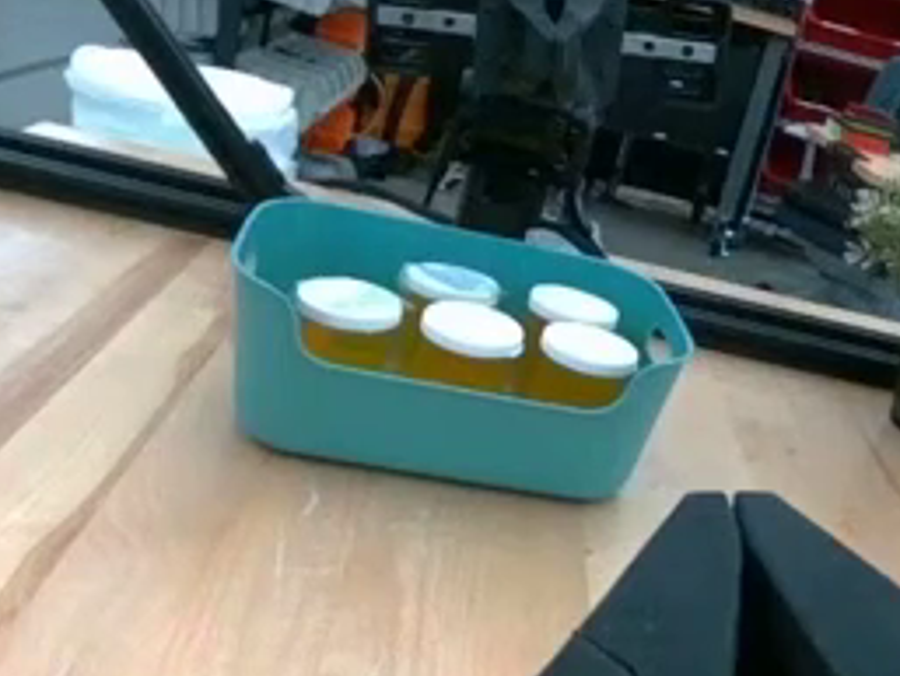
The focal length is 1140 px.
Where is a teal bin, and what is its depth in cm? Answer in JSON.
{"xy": [316, 408], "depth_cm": 46.9}
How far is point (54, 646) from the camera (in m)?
0.341
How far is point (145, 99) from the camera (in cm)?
217.6
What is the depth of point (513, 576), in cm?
44.3
